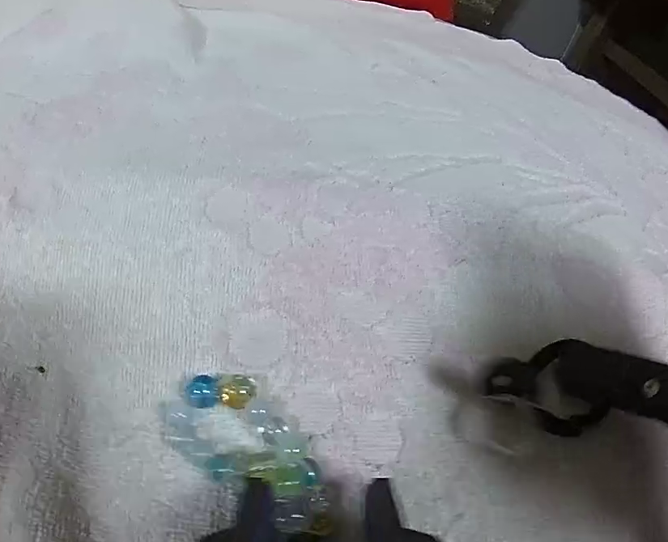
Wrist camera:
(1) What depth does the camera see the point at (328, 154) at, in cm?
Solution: Maybe 22.3 cm.
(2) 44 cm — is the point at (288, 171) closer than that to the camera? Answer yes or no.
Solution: Yes
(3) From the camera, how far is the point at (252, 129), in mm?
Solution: Estimated at 227 mm.
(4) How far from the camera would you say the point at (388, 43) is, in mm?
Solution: Looks like 382 mm.
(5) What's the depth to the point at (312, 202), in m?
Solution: 0.194 m.
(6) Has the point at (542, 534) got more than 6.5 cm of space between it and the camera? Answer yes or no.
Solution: Yes
